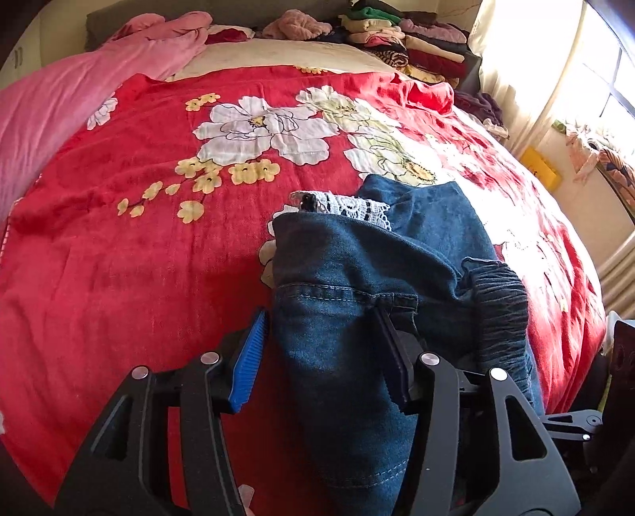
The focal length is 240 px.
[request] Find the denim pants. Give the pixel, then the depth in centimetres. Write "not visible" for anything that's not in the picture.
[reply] (349, 278), 11.1 cm
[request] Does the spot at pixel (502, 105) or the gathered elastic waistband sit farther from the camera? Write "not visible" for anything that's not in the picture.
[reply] the spot at pixel (502, 105)
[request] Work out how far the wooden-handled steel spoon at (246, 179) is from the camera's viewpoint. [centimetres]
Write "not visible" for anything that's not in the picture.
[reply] not visible
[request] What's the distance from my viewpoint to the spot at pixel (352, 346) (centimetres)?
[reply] 10.0 cm
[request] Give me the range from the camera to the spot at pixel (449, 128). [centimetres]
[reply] 36.7 cm
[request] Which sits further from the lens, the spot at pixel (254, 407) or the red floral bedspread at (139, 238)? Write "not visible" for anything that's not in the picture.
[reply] the red floral bedspread at (139, 238)
